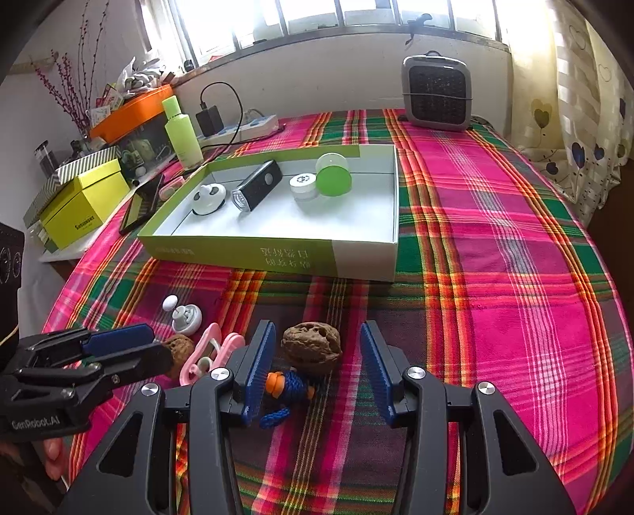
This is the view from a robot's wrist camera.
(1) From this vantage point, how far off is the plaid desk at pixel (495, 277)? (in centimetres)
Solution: around 13.7 centimetres
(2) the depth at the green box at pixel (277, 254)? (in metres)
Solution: around 0.161 metres
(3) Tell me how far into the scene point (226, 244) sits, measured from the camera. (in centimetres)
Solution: around 16.7 centimetres
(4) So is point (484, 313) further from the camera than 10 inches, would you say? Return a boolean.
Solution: false
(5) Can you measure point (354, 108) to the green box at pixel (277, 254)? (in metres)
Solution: around 0.550 metres
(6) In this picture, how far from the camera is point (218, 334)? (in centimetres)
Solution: around 14.6 centimetres
